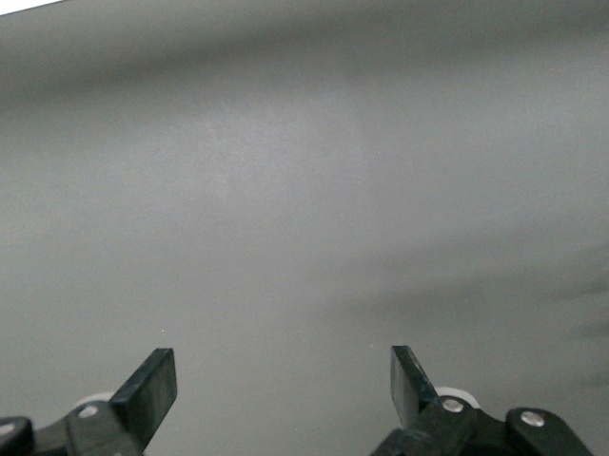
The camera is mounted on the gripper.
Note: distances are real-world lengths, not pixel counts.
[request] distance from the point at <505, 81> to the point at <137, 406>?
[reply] Roughly 581 millimetres.
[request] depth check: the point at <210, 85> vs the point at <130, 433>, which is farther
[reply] The point at <210, 85>.
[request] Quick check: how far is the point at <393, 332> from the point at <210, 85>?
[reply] Roughly 455 millimetres.
